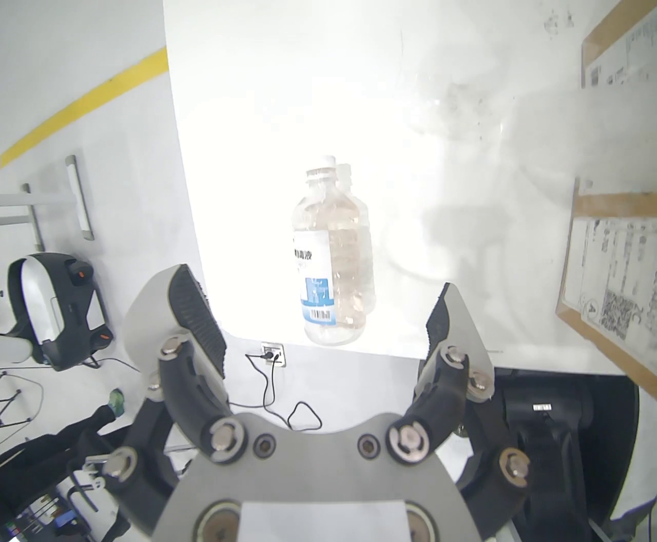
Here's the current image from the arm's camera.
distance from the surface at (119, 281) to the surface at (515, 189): 182 centimetres.
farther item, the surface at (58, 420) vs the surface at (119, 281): The surface at (58, 420).
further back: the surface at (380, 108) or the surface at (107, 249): The surface at (107, 249).
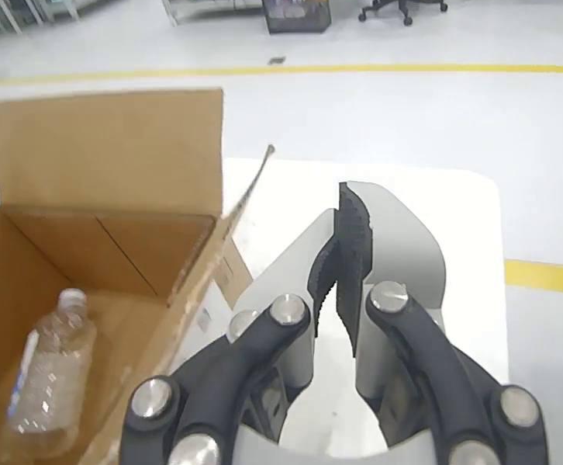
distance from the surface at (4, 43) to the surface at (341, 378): 538 centimetres.
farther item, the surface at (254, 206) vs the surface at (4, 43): The surface at (4, 43).
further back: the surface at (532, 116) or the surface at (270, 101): The surface at (270, 101).
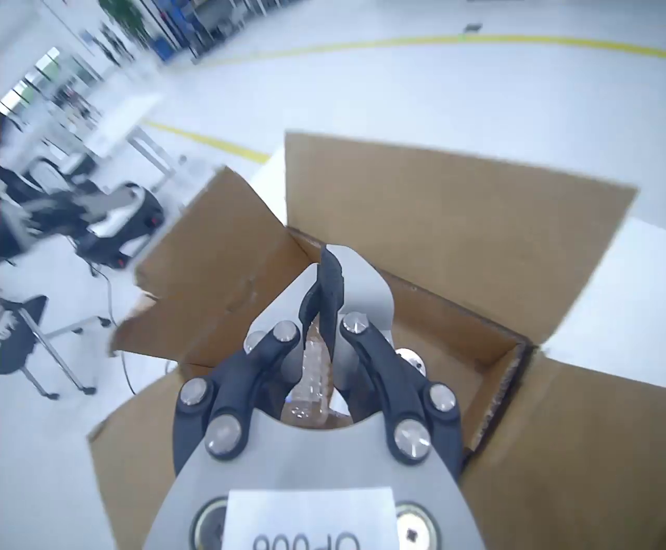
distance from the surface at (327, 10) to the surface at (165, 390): 408 centimetres.
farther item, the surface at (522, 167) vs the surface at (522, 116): The surface at (522, 116).
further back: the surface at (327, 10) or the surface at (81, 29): The surface at (81, 29).
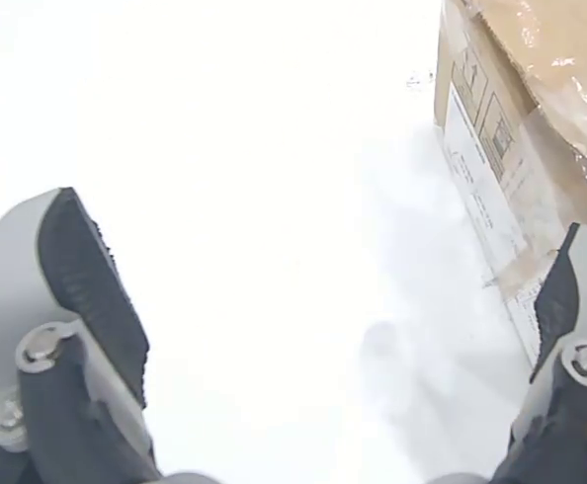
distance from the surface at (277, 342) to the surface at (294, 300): 3 centimetres.
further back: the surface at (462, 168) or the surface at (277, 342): The surface at (277, 342).
